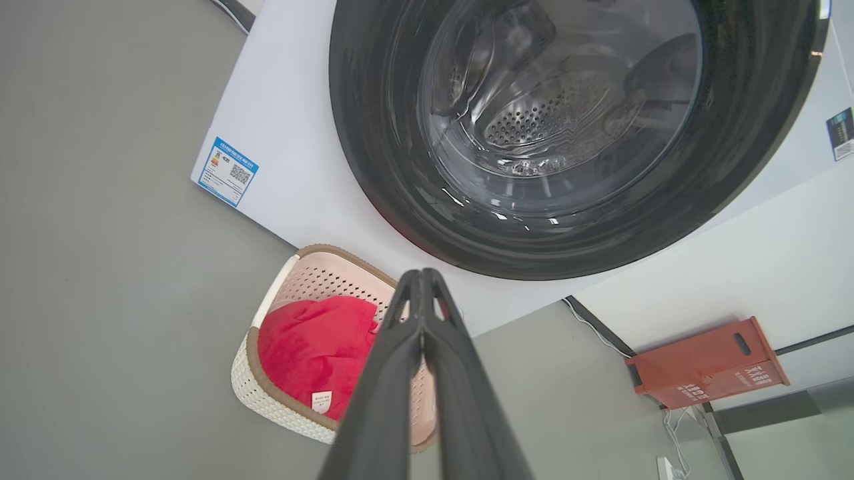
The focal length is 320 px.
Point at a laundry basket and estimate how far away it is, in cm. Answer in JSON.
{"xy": [321, 274], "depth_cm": 51.8}
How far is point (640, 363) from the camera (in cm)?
150.7
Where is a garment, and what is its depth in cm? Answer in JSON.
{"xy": [315, 335], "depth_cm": 45.5}
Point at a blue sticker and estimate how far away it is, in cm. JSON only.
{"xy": [229, 169], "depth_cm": 50.7}
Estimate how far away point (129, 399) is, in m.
0.360
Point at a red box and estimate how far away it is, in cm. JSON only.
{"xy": [716, 365], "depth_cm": 130.2}
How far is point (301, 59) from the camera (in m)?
0.379
